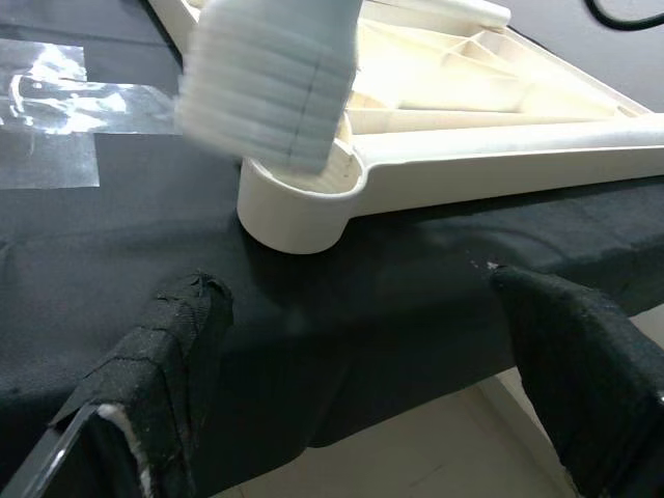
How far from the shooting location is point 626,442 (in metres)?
0.06

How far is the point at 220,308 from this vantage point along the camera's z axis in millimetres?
89

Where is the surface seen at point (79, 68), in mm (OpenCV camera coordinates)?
(-146, -103, 239)

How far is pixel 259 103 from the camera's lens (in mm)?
122

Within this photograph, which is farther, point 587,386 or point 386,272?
point 386,272

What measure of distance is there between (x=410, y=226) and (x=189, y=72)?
0.443 ft

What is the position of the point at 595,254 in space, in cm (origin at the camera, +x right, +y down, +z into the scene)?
(15.9, 0.4, 25.5)

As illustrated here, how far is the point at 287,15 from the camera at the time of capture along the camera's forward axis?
0.11 metres

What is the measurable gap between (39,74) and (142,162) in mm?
88

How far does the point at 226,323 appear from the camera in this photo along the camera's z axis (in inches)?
3.66

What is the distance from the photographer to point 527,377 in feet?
0.29

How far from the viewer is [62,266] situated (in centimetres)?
14.9

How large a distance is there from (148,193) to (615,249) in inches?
10.91

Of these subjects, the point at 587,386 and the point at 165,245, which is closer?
the point at 587,386

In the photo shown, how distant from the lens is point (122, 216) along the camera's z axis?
0.17 meters

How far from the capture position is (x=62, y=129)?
19.9cm

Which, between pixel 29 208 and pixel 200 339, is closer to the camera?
pixel 200 339

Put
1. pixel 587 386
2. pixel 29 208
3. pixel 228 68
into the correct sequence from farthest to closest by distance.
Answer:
1. pixel 29 208
2. pixel 228 68
3. pixel 587 386

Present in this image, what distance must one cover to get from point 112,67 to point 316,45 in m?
0.19

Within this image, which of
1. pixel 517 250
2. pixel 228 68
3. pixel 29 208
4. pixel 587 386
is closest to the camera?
pixel 587 386

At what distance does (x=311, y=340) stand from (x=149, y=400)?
0.355ft

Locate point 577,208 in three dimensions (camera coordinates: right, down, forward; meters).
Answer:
(0.171, -0.029, 0.294)

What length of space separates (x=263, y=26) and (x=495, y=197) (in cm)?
20.4
